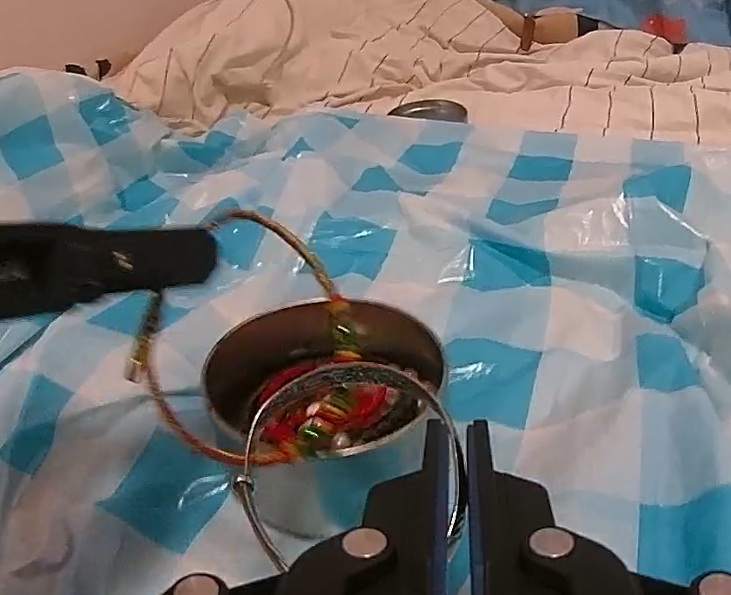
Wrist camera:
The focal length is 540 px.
> Find the white quilt. Give the pixel, then the depth in centimeters. If something is missing from the image, reply "none".
(368, 45), 81.3 cm
> Under 40 cm from the camera, the point at (678, 7)? Write 1 for yes and 0 for no.
0
> Point to a round metal tin, then give the depth in centimeters. If something is missing from the image, reply "none".
(316, 500), 18.3 cm
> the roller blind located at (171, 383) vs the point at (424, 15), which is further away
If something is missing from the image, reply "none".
none
